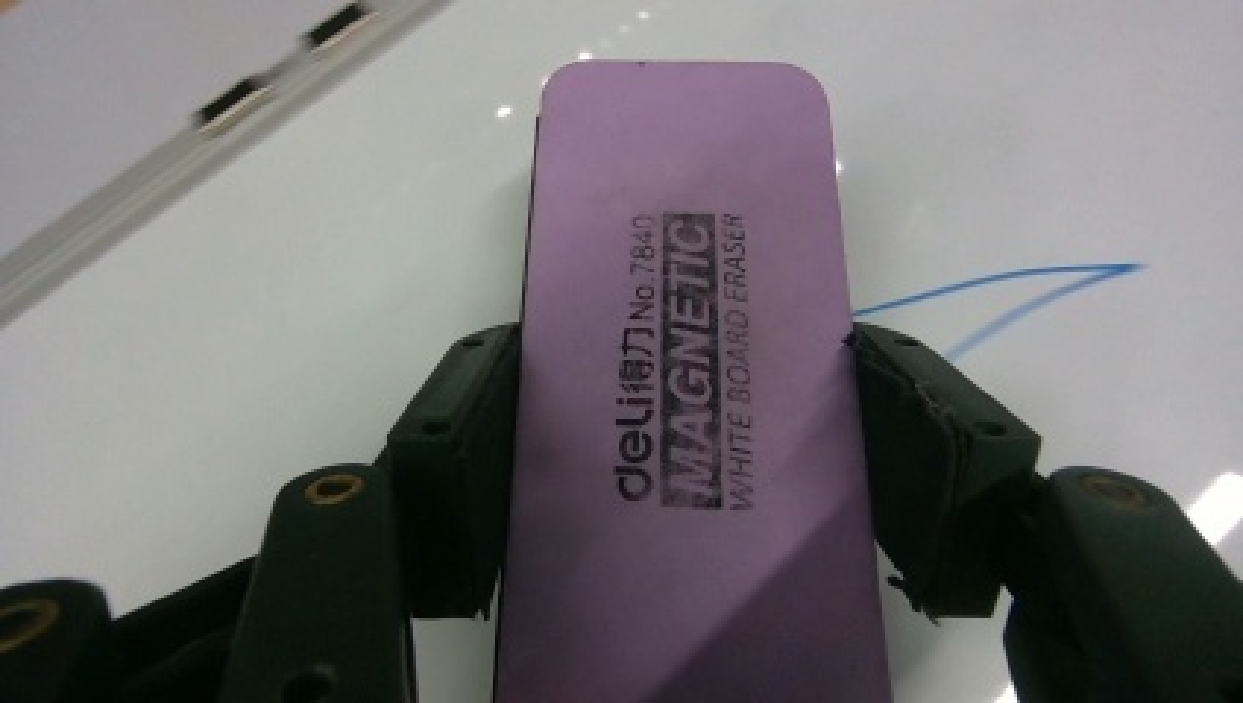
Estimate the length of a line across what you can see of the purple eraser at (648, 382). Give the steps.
Actual size ≈ 4.3 cm
Opposite edges: (523, 382), (851, 382)
Apparent size = 851 − 523 = 328 px
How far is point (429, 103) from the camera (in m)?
0.158
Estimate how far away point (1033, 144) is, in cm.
13.3
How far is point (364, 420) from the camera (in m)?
0.133
